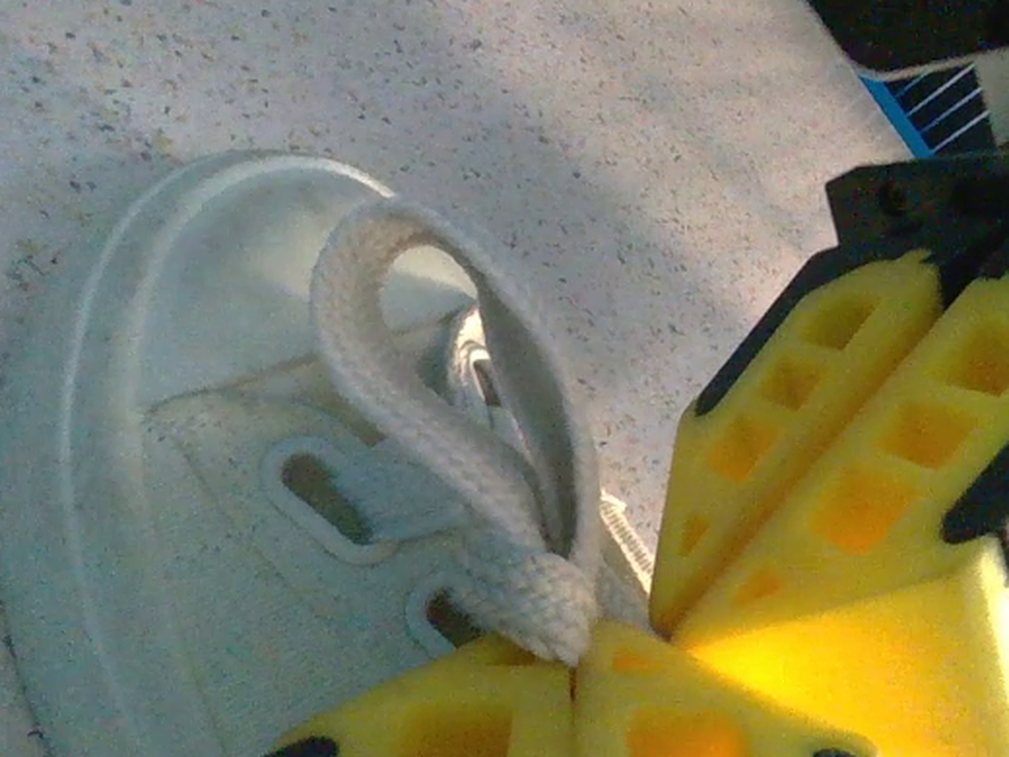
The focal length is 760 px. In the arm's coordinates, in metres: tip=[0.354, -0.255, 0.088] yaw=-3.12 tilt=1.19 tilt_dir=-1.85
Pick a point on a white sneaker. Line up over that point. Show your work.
White sneaker: pixel (227, 556)
Spot straight below the gripper: (335, 754)
Offset right in the picture ≈ -0.038 m
Offset up in the picture ≈ 0.016 m
Picture right, in the arm's axes = (cos(yaw), sin(yaw)) = (cos(-3.12), sin(-3.12)) = (-1.000, -0.022)
Picture up, in the arm's axes = (-sin(yaw), cos(yaw)) = (0.022, -1.000)
Move = offset right × picture right + offset up × picture up = -0.038 × (-1.000, -0.022) + 0.016 × (0.022, -1.000) = (0.038, -0.015) m
Goal = tip + move = (0.354, -0.255) + (0.038, -0.015) = (0.392, -0.270) m
Length of the move = √(0.038² + (-0.015)²) = 0.041 m
Lined up before the move (within 0.02 m)? 0.041 ≥ 0.02, so no
